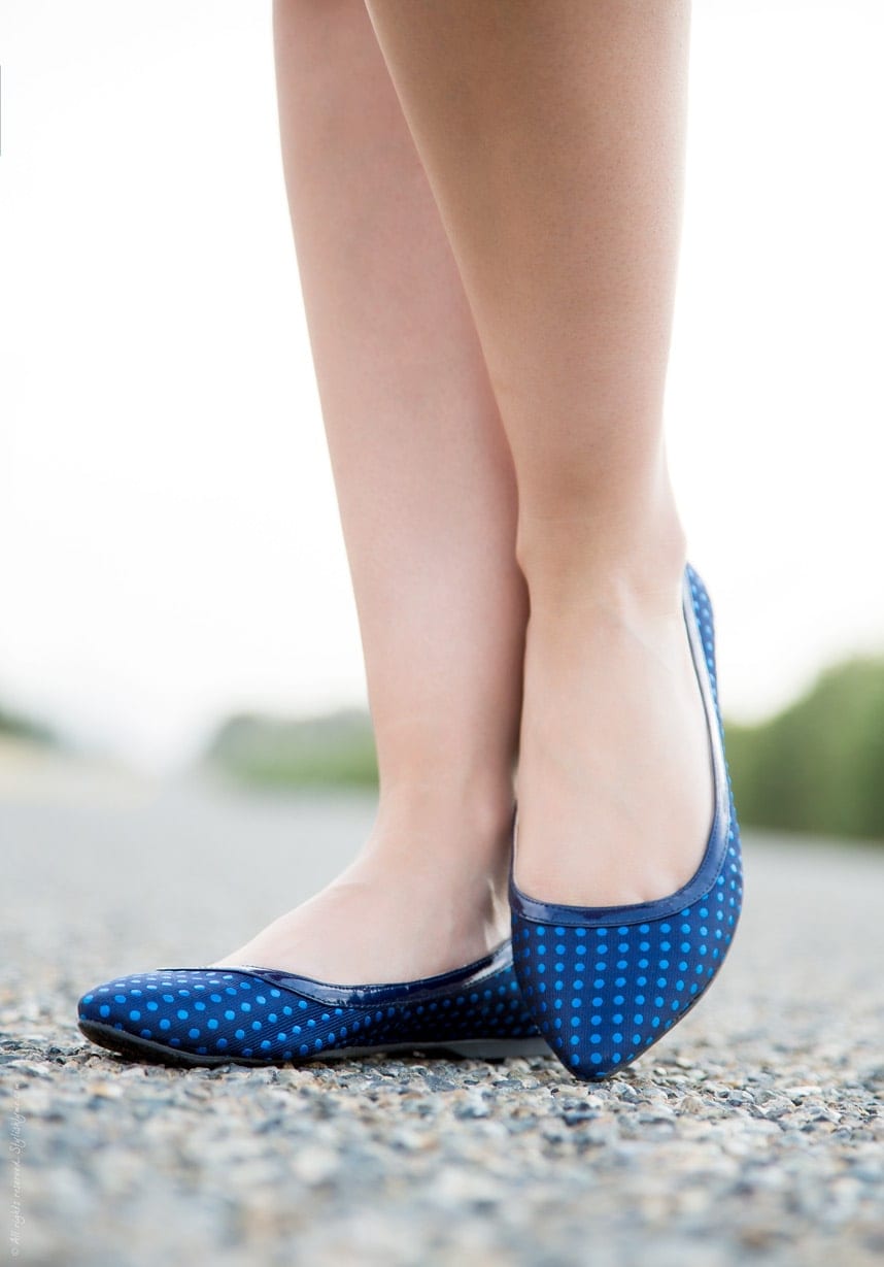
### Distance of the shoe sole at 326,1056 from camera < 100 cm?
Yes.

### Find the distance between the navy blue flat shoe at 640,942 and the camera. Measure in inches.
Depth: 28.1 in.

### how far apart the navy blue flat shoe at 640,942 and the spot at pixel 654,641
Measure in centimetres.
Approximately 12.7 cm.

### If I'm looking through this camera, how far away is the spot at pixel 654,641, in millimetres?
About 755 mm.

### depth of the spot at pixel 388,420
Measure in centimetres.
Roughly 80.8 cm from the viewpoint.

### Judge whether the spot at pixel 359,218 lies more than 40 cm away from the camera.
Yes.

